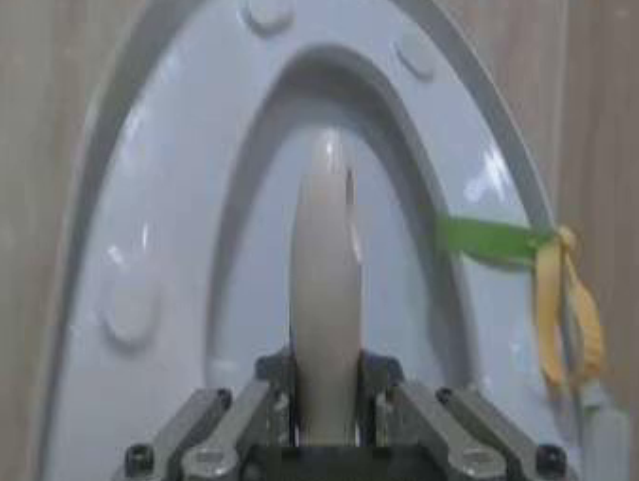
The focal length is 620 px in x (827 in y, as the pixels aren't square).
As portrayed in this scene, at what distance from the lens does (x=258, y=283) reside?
1.537 ft

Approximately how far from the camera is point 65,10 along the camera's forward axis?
0.68 m

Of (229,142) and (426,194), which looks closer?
(229,142)

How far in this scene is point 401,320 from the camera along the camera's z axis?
504 mm

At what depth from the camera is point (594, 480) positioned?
0.77m

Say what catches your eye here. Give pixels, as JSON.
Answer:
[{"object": "handle", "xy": [324, 290]}]

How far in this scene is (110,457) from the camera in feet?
1.14

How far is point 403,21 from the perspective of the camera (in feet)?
1.70

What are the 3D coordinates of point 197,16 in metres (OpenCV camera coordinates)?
(-0.092, -0.125, 0.444)

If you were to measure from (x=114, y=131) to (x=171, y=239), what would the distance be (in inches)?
2.84

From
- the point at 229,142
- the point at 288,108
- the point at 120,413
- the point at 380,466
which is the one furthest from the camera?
the point at 288,108

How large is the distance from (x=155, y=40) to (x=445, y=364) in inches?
11.56

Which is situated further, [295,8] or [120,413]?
[295,8]

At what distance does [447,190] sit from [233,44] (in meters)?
0.18

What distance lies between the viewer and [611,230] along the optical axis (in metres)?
0.83

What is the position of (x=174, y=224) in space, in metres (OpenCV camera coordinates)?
(-0.092, -0.008, 0.383)

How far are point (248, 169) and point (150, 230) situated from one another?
11.8cm

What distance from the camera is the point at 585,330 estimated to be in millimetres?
436
